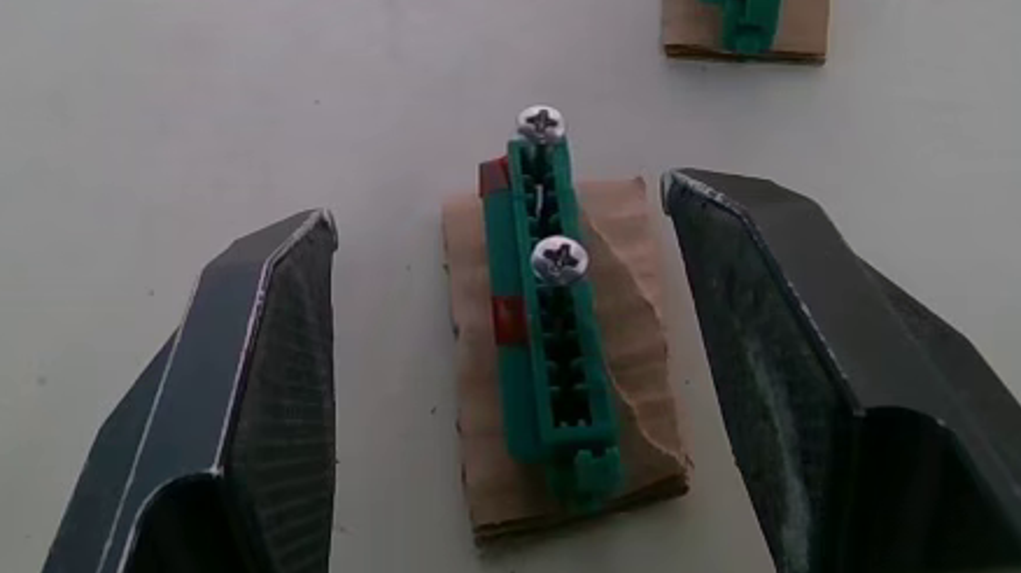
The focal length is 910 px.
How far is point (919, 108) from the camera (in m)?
0.13
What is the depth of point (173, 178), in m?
0.14
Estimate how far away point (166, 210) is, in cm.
14.0
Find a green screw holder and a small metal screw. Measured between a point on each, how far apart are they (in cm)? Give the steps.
Green screw holder: at (551, 364), depth ≈ 10.3 cm
Small metal screw: at (560, 259), depth ≈ 10.6 cm
Gap in the image plane ≈ 1.2 cm
Depth gap = 10.6 − 10.3 = 0.3 cm
Distance = √(gap in the image plane² + depth gap²) = √(1.2² + 0.3²) = 1.2 cm
